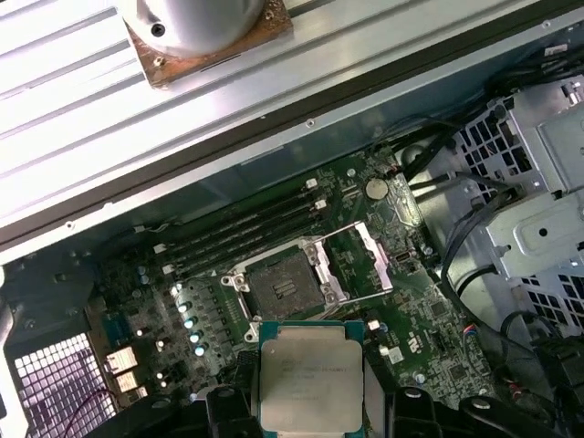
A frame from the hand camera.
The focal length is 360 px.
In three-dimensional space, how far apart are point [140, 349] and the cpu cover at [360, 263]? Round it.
approximately 0.21 metres
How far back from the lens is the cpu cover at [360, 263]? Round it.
approximately 0.33 metres
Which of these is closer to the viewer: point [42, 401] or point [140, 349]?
point [42, 401]
